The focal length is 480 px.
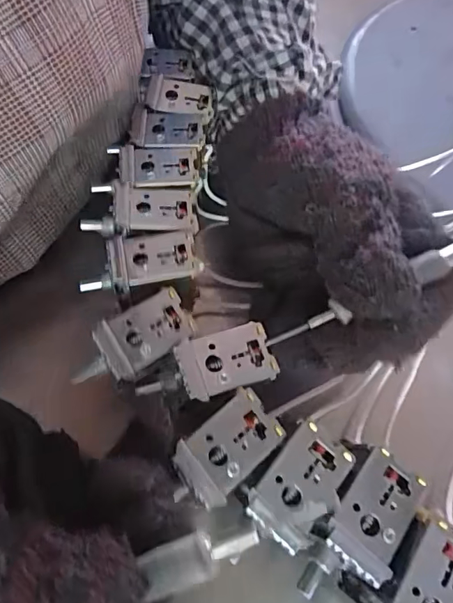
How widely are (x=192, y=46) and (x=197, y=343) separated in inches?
6.91

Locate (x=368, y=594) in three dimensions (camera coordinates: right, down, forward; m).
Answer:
(0.046, 0.098, 0.182)

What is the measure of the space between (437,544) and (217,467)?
72 mm

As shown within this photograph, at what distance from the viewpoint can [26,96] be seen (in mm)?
179

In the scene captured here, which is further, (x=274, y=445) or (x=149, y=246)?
(x=149, y=246)

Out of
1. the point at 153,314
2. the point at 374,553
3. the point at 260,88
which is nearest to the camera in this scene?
the point at 374,553

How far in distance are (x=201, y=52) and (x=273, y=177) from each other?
0.106 meters

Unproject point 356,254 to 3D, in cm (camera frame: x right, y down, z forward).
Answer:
(4.6, -1.8, 17.9)

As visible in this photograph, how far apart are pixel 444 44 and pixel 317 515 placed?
362 millimetres

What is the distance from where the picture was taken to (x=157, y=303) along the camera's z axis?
19.4 cm

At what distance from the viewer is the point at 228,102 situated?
245 mm

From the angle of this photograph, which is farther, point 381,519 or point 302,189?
point 302,189

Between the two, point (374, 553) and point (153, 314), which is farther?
point (153, 314)

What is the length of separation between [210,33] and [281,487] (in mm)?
229

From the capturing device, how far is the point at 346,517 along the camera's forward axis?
0.571 ft

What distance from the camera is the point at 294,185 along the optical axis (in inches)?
7.87

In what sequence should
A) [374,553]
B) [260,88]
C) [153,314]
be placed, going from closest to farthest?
[374,553], [153,314], [260,88]

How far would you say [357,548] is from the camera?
0.170 meters

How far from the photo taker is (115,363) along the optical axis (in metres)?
0.182

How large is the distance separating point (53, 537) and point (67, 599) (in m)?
0.016

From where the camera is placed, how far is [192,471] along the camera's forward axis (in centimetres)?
16.8

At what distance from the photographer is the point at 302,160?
7.82 inches

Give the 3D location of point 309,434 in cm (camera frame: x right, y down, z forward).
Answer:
(2.8, 4.6, 17.9)
